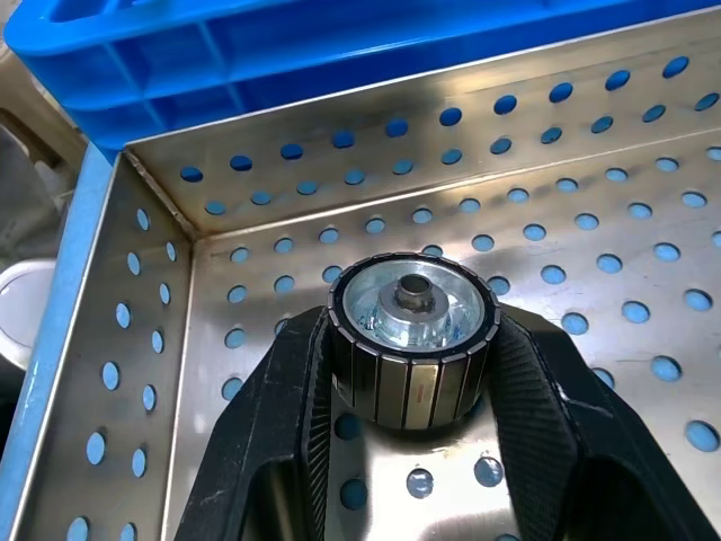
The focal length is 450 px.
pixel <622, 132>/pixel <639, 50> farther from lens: Pixel <622, 132>.
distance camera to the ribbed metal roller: 84 millimeters.
